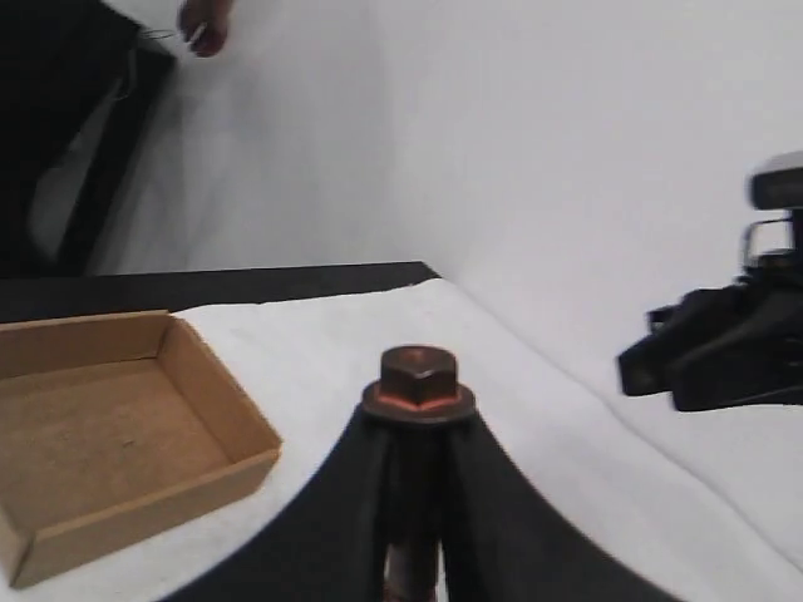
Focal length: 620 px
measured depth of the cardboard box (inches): 16.3
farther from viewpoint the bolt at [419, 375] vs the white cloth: white cloth
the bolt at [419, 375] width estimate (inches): 0.5
